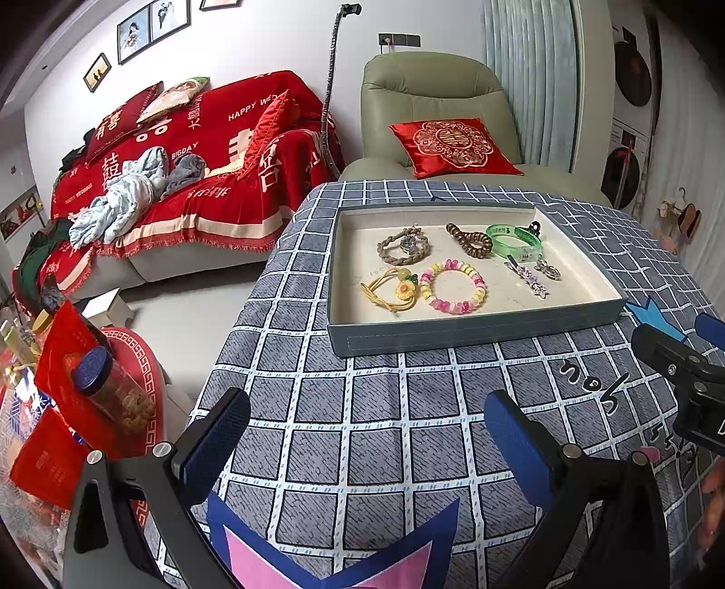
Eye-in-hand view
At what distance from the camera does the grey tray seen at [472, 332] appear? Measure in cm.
About 19.9 centimeters
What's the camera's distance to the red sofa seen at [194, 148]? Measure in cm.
About 117.6 centimeters
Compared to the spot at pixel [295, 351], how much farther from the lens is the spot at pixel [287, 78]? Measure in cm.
About 86.4 centimeters
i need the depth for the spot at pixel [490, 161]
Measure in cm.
About 84.9 centimeters
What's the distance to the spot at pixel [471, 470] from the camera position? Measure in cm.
About 14.0 centimeters
